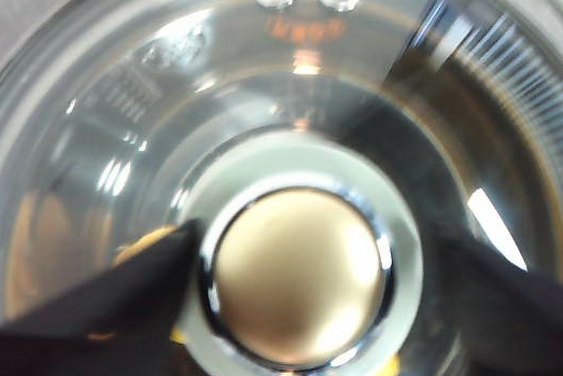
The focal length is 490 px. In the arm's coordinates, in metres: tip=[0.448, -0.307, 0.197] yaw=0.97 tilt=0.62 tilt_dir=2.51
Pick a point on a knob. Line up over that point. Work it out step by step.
Knob: at (297, 278)
Where the gripper would land: (314, 233)
Offset right in the picture ≈ -0.004 m
Offset up in the picture ≈ -0.011 m
Picture right, in the arm's axes = (cos(yaw), sin(yaw)) = (cos(0.97), sin(0.97)) = (0.565, 0.825)
Picture up, in the arm's axes = (-sin(yaw), cos(yaw)) = (-0.825, 0.565)
Move = offset right × picture right + offset up × picture up = -0.004 × (0.565, 0.825) + (-0.011) × (-0.825, 0.565) = (0.007, -0.010) m
Goal = tip + move = (0.448, -0.307) + (0.007, -0.010) = (0.455, -0.317) m
Distance to move = √(0.007² + (-0.010)²) = 0.012 m
Lined up to begin with (within 0.02 m)? 0.012 < 0.02, so yes
